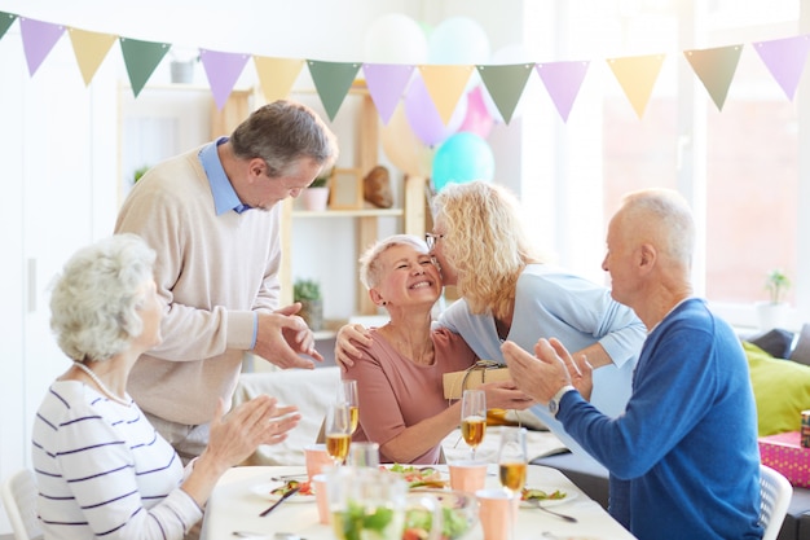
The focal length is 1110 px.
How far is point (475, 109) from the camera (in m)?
5.21
